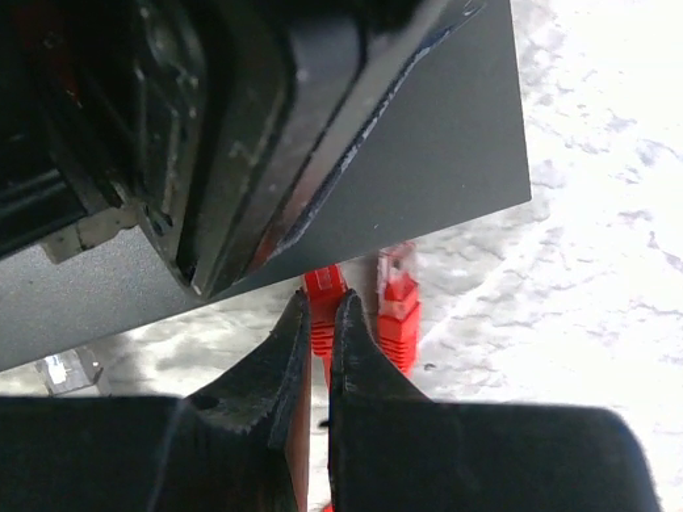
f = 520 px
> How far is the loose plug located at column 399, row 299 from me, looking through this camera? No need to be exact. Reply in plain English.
Roughly 16 cm.
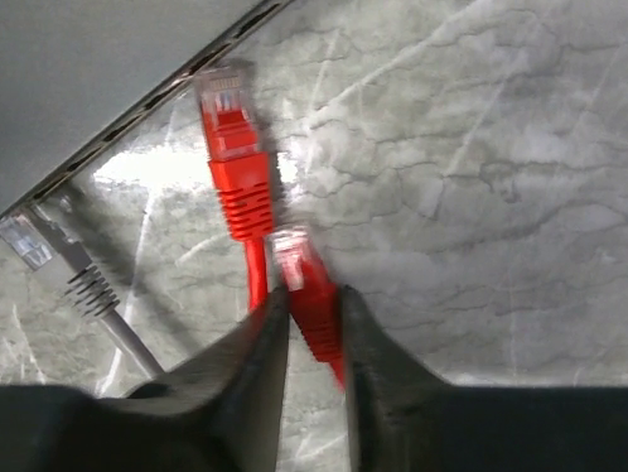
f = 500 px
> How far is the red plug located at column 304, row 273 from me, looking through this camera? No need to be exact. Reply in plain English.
Roughly 14 cm.
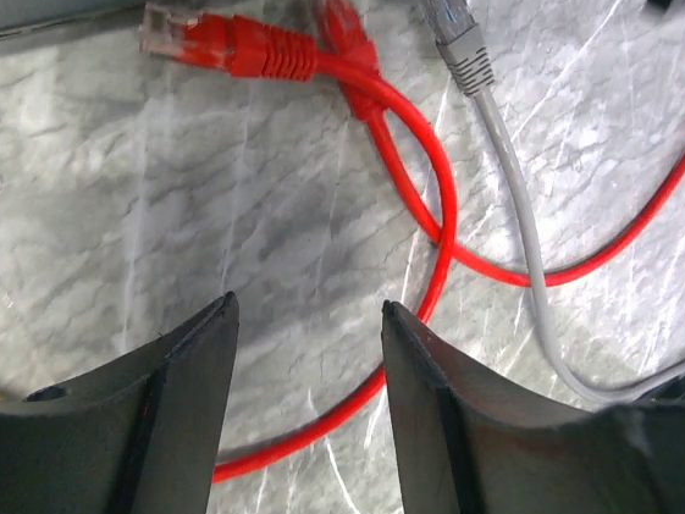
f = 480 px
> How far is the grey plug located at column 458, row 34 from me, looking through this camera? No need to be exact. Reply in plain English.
Roughly 16 cm.
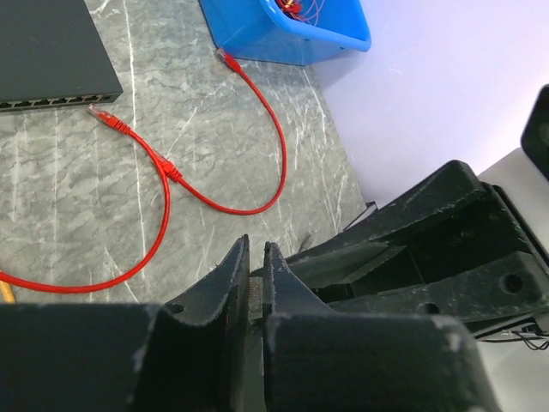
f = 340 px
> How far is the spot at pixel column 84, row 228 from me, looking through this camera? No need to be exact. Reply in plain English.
Roughly 30 cm.
